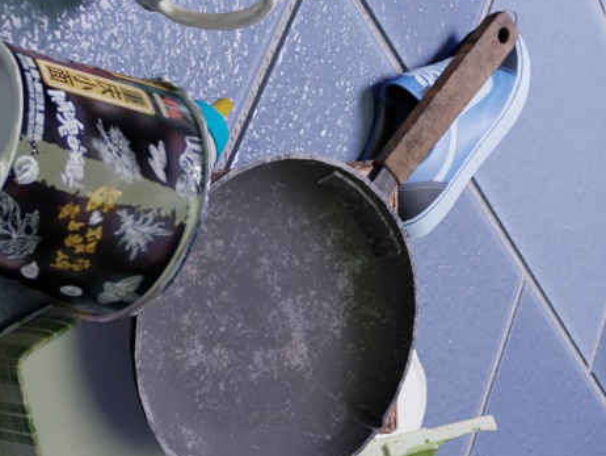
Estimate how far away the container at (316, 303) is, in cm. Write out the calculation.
Opposite edges: (304, 156), (306, 436)
True span across the line of sight ≈ 18.8 cm
Span in the image = sqrt((306 - 304)^2 + (436 - 156)^2) = 280 px
Focal length ≈ 1200 px
Distance from the camera = focal length * true span / span in the image = 1200 * 18.8 / 280 = 80.6 cm
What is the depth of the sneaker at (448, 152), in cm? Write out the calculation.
Opposite edges: (525, 44), (398, 213)
True span across the line of sight ≈ 17.6 cm
Span in the image = sqrt((525 - 398)^2 + (213 - 44)^2) = 211 px
Distance from the camera = focal length * true span / span in the image = 1200 * 17.6 / 211 = 100.1 cm
